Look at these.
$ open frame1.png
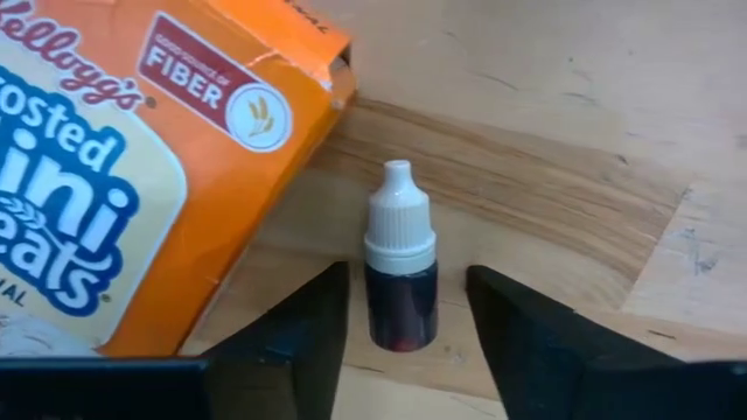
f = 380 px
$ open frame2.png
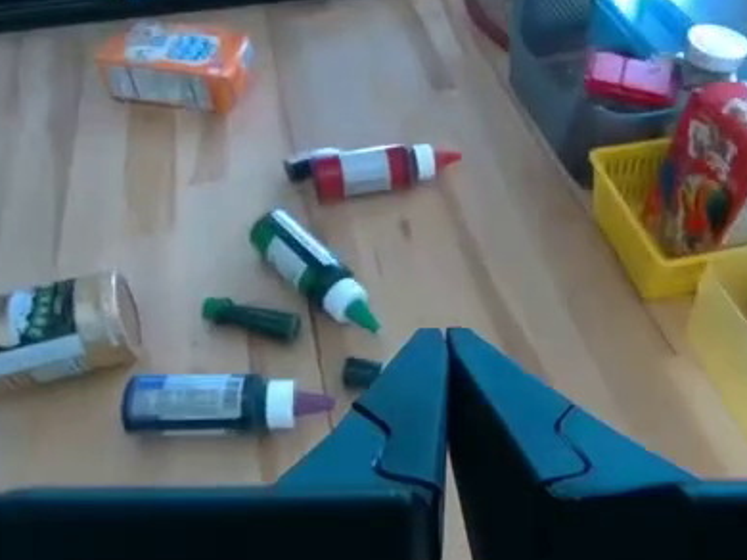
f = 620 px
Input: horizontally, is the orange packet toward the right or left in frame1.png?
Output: left
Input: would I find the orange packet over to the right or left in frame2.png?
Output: left
